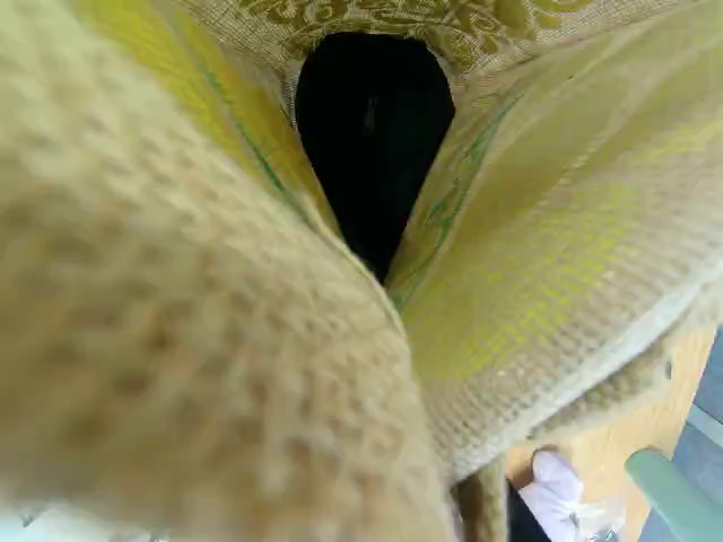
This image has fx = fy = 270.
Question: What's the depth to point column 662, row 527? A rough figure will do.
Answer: Roughly 57 centimeters from the viewpoint.

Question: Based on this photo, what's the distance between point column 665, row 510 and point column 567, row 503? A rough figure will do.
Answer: About 16 centimeters apart.

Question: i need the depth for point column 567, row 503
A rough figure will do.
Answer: Point column 567, row 503 sits about 43 centimeters away.

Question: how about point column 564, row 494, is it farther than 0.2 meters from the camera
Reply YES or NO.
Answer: YES

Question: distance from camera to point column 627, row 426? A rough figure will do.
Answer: It's roughly 46 centimeters from the lens.

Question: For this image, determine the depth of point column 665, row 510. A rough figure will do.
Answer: Close to 41 centimeters.

